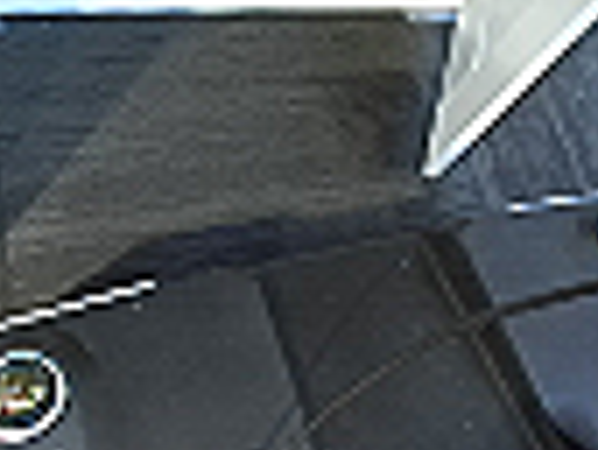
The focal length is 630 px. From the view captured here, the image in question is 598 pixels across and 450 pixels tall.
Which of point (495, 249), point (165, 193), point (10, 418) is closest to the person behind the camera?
point (10, 418)

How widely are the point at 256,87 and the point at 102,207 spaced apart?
277 millimetres

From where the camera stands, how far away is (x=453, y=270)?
58.2cm

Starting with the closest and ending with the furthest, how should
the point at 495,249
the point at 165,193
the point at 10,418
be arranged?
the point at 10,418 < the point at 495,249 < the point at 165,193

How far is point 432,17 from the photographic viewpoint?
1.047 metres

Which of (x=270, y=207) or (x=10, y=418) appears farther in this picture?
(x=270, y=207)

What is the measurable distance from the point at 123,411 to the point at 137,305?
0.076 meters

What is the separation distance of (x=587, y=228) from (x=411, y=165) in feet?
1.124

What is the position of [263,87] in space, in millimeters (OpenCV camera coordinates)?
(-49, -195, 899)

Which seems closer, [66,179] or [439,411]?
[439,411]

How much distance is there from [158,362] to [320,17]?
68.6 cm

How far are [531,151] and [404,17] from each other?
303 millimetres

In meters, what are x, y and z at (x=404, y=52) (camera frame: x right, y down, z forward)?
(0.170, -0.278, 1.001)

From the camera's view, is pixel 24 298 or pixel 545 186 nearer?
pixel 24 298

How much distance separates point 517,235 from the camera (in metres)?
0.591

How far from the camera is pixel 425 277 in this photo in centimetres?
59.4

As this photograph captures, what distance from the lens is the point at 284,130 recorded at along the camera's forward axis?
0.883 metres

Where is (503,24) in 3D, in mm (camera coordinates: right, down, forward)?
(249, -245, 751)

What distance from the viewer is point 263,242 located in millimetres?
809

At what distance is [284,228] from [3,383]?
18.01 inches

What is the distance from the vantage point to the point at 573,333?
0.548 metres

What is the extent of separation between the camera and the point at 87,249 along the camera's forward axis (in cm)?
74.2

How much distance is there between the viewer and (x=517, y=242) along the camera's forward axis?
587 mm
